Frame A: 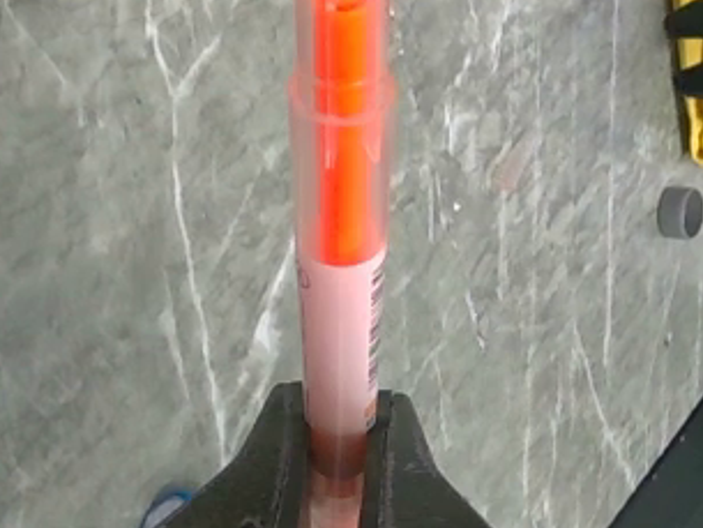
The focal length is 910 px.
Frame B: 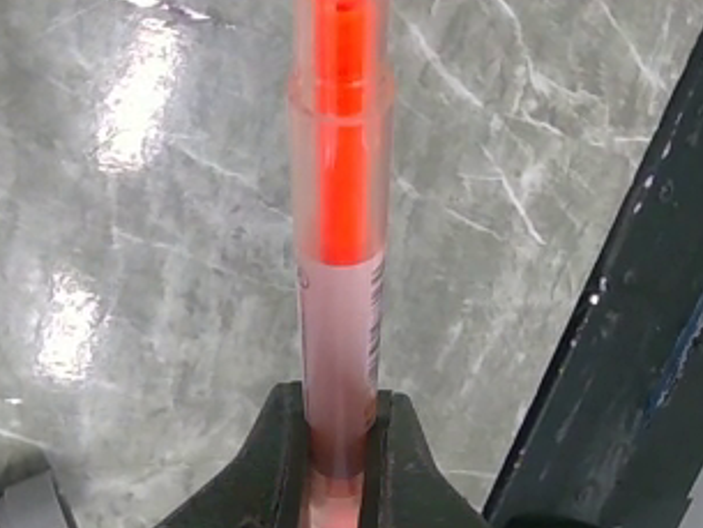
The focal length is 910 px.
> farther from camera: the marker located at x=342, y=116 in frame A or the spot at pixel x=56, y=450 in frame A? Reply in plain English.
Comparing the marker located at x=342, y=116 in frame A with the spot at pixel x=56, y=450 in frame A, the object at greater depth is the spot at pixel x=56, y=450 in frame A.
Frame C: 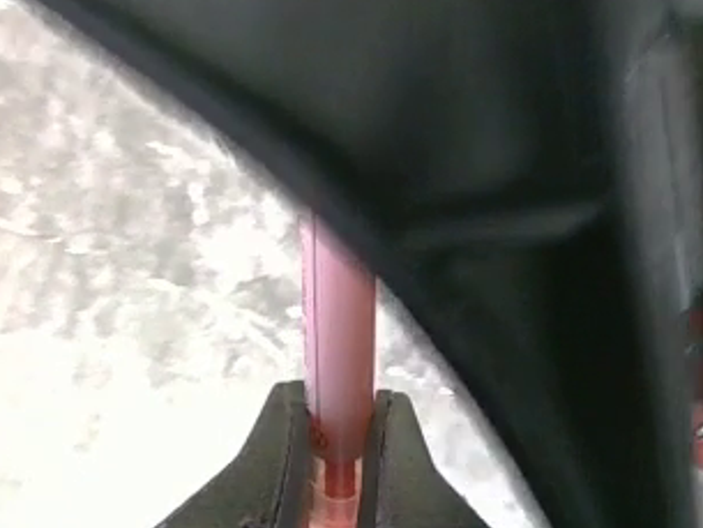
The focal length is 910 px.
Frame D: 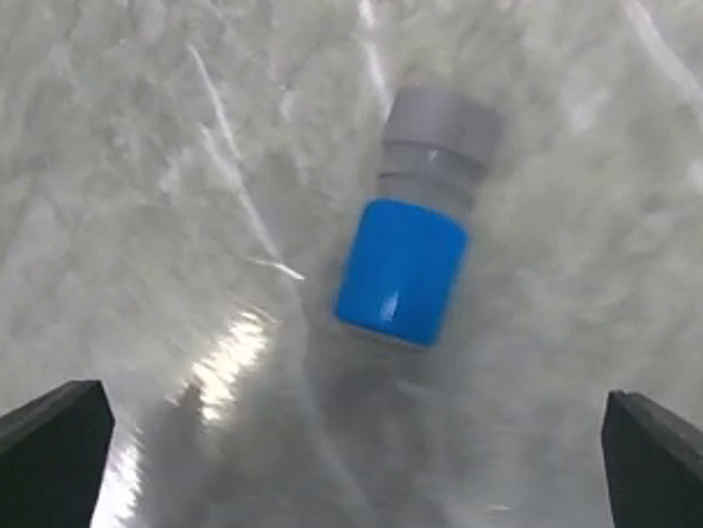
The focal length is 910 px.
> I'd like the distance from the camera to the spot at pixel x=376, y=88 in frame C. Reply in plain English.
The estimated depth of the spot at pixel x=376, y=88 in frame C from the camera is 7.5 centimetres.
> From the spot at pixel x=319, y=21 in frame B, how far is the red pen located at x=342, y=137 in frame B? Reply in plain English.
The distance separating the spot at pixel x=319, y=21 in frame B and the red pen located at x=342, y=137 in frame B is roughly 1.1 centimetres.
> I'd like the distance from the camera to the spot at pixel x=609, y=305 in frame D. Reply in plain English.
The scene depth at the spot at pixel x=609, y=305 in frame D is 24.2 centimetres.
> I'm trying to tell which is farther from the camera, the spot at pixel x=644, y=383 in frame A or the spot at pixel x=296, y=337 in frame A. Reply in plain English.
Of the spot at pixel x=644, y=383 in frame A and the spot at pixel x=296, y=337 in frame A, the more remote from the camera is the spot at pixel x=644, y=383 in frame A.
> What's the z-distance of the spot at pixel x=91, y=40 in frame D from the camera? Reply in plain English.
The distance between the camera and the spot at pixel x=91, y=40 in frame D comes out to 24.3 centimetres.
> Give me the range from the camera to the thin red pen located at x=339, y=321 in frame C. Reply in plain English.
In camera coordinates, the thin red pen located at x=339, y=321 in frame C has a depth of 11.5 centimetres.
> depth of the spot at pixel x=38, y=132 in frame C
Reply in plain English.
By my estimate, the spot at pixel x=38, y=132 in frame C is 38.4 centimetres from the camera.
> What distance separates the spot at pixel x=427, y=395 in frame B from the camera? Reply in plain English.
The camera is separated from the spot at pixel x=427, y=395 in frame B by 34.8 centimetres.
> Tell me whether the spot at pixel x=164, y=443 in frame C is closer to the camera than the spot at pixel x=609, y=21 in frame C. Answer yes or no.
no
